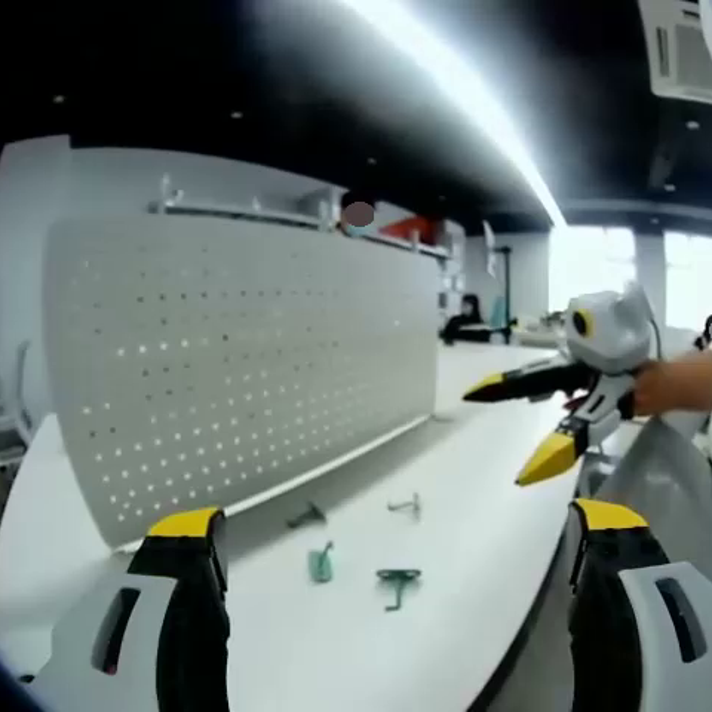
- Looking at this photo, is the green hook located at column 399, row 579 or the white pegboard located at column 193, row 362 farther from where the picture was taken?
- The white pegboard.
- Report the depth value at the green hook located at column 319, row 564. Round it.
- Approx. 0.27 meters.
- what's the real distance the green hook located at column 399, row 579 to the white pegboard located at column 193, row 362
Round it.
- Approx. 0.32 meters.
